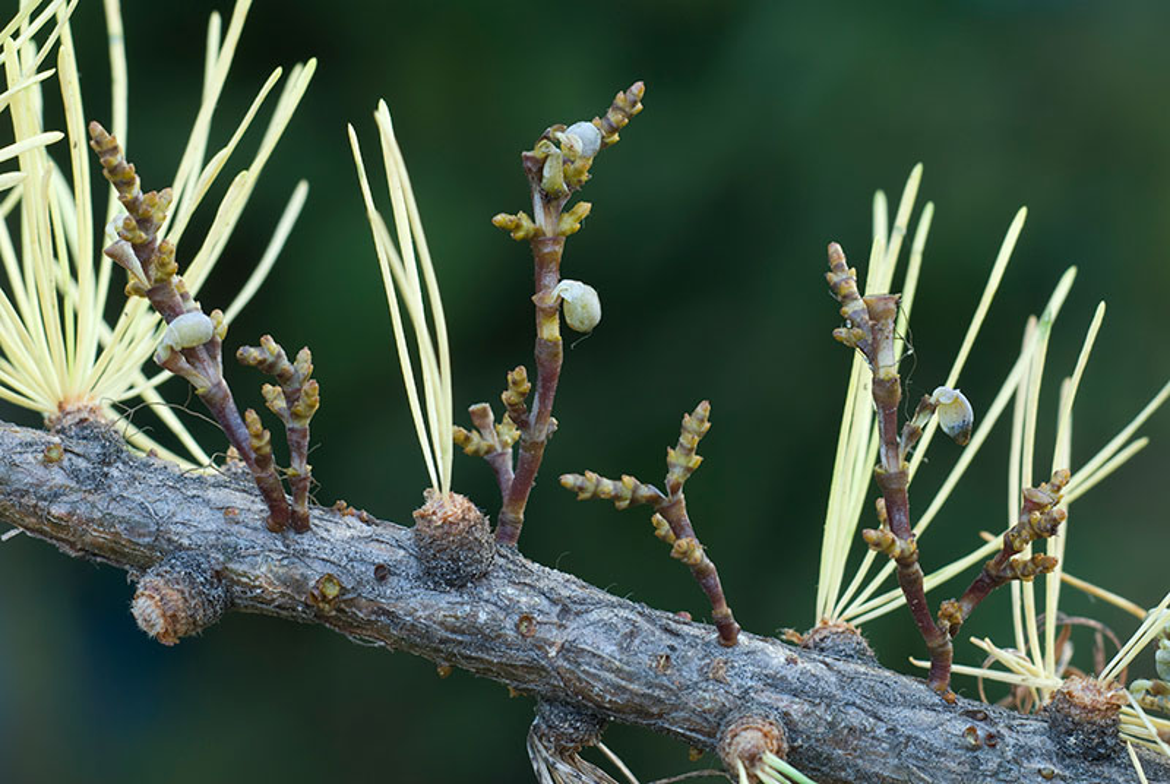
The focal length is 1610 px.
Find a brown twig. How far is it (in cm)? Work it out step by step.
Location: (669, 512)
Opposite edges: (633, 477), (733, 644)
Span in the image = sqrt((733 - 633)**2 + (644 - 477)**2) = 195 px
True span ~ 1.2 cm
Distance from the camera = focal length * true span / span in the image = 1610 * 1.2 / 195 = 9.9 cm
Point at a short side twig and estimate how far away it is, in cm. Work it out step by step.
Location: (546, 245)
Opposite edges: (511, 543), (581, 122)
Span in the image = sqrt((581 - 511)**2 + (543 - 122)**2) = 427 px
True span ~ 2.6 cm
Distance from the camera = focal length * true span / span in the image = 1610 * 2.6 / 427 = 9.8 cm
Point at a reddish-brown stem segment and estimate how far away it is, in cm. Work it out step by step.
Location: (892, 454)
Opposite edges: (835, 243), (949, 699)
Span in the image = sqrt((949 - 835)**2 + (699 - 243)**2) = 470 px
True span ~ 2.9 cm
Distance from the camera = focal length * true span / span in the image = 1610 * 2.9 / 470 = 9.9 cm
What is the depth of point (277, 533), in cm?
11.4
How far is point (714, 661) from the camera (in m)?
0.11
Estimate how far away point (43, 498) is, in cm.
11.6
